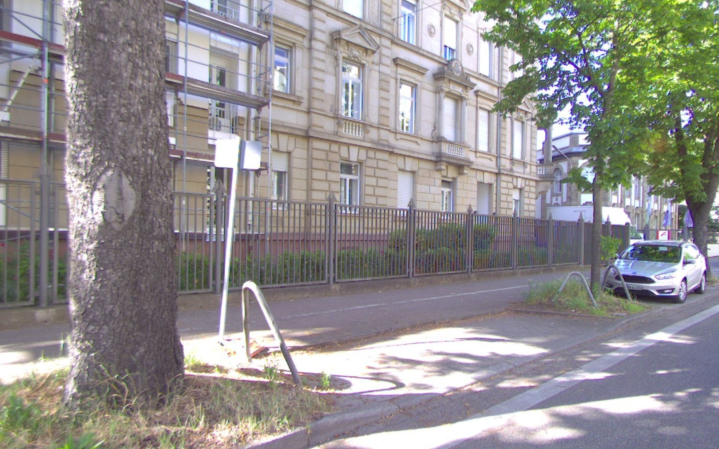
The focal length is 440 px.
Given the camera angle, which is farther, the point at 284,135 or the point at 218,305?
the point at 284,135

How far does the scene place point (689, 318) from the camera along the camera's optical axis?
8205mm

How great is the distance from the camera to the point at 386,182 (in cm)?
1852

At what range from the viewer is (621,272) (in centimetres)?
1088

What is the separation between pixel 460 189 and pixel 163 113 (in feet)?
65.1

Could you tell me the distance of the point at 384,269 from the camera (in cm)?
1087

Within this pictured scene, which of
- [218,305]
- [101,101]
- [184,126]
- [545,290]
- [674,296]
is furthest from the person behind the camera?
[184,126]

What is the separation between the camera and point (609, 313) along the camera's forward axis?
8.12 m

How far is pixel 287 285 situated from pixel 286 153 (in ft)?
23.3

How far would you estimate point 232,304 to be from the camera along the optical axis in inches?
319

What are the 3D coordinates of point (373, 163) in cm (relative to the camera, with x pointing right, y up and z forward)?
(58, 238, 1810)

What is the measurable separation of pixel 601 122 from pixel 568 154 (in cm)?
2827

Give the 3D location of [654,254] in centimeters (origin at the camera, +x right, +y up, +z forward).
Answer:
(852, -84, 1236)

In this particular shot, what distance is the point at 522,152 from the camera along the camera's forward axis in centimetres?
2588

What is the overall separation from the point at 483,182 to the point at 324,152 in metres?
11.7

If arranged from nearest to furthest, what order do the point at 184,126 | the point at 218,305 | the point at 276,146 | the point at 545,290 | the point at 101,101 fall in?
the point at 101,101, the point at 218,305, the point at 545,290, the point at 184,126, the point at 276,146

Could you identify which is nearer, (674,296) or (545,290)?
(545,290)

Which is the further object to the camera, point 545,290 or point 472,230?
point 472,230

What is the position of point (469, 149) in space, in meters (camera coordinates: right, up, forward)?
(5.50, 3.63, 21.92)

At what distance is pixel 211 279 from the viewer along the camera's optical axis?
810 centimetres

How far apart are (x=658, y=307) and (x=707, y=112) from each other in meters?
8.46

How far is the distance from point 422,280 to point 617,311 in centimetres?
460

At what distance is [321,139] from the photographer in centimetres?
1657
